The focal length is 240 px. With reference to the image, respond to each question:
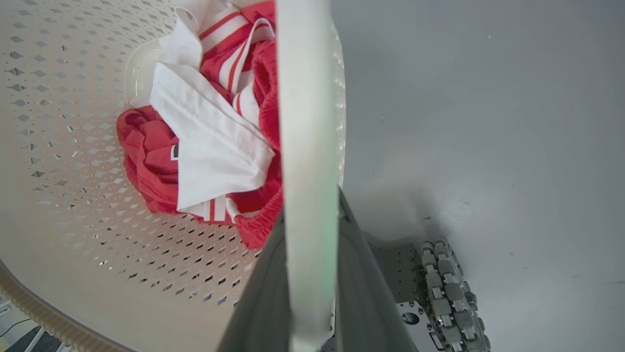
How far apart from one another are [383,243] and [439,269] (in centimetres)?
20.3

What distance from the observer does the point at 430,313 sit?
21.21 inches

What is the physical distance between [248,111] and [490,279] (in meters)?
0.878

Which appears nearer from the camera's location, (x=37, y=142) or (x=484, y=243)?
(x=37, y=142)

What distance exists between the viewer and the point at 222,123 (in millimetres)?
182

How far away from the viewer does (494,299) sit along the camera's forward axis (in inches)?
28.97

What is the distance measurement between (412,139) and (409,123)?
0.040m

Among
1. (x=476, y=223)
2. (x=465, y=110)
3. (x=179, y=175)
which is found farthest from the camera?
(x=476, y=223)

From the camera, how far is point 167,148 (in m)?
0.211

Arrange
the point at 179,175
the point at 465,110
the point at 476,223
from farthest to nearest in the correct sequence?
the point at 476,223, the point at 465,110, the point at 179,175

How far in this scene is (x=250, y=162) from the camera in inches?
7.12

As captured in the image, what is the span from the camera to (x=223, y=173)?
0.185 metres

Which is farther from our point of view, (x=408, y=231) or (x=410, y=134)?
(x=408, y=231)

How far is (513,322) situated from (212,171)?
1054 millimetres

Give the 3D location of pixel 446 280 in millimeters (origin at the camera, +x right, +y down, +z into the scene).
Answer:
(309, 246, 538)

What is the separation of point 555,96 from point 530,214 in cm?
30.1

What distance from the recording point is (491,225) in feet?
2.110

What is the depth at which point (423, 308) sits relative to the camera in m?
0.563

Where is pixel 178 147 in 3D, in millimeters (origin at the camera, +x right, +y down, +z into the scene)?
(-105, -19, 192)

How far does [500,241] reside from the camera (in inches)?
25.75

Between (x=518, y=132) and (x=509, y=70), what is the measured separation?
14.7cm

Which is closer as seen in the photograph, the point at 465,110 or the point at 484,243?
the point at 465,110

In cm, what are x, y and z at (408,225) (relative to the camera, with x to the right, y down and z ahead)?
(29.0, 15.6, 70.6)
